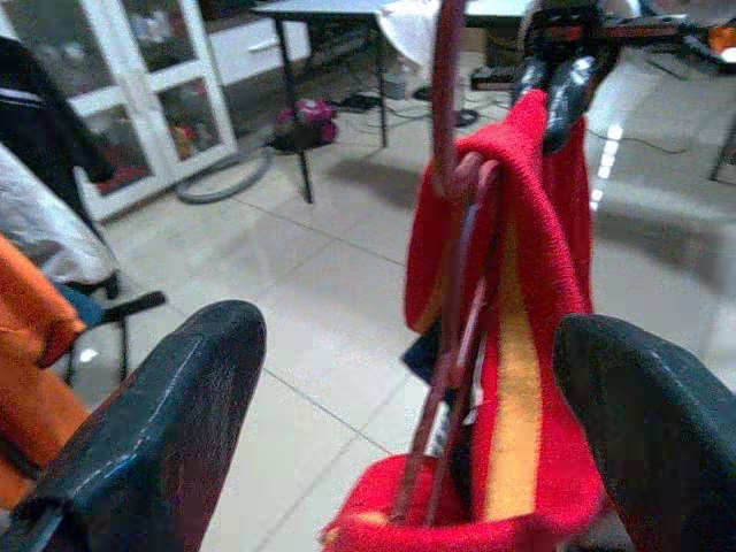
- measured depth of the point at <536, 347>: 8 inches
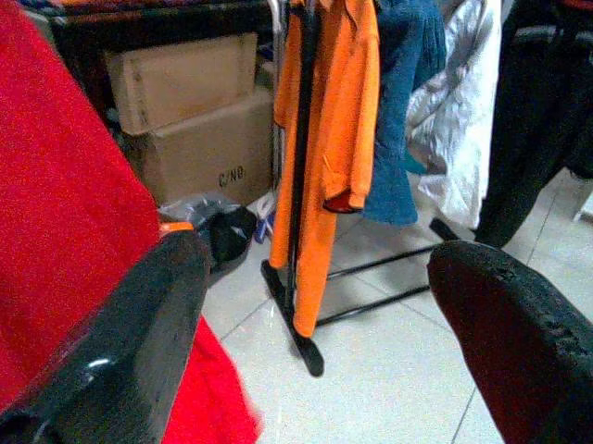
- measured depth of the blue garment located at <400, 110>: 21 inches
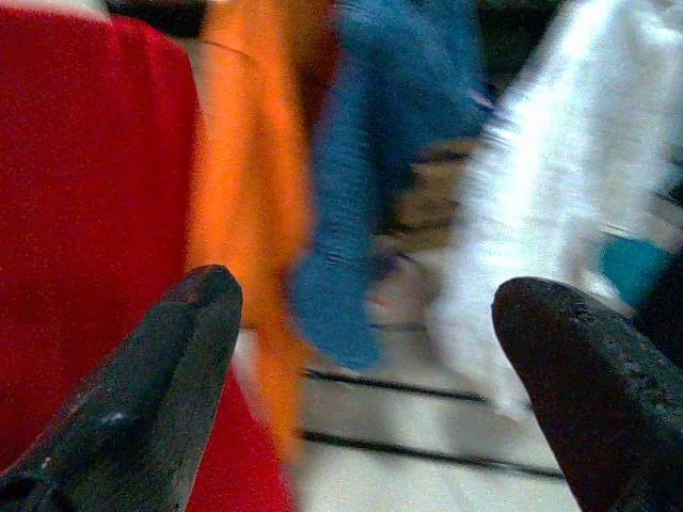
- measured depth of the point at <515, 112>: 13 inches
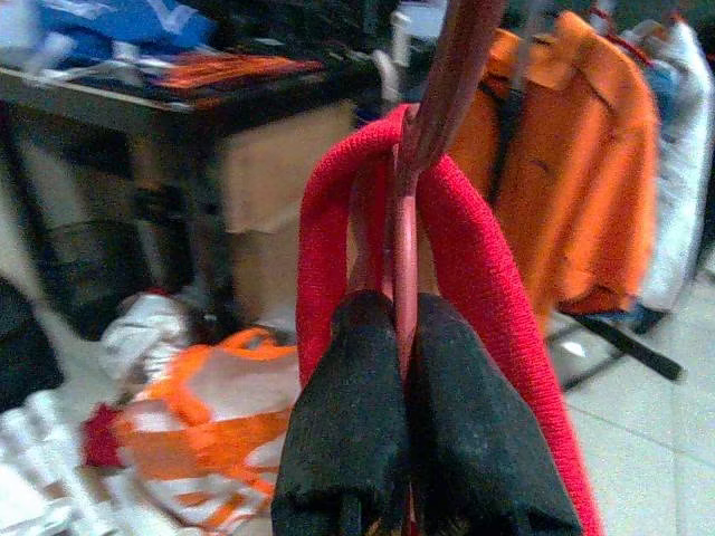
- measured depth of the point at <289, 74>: 34 inches
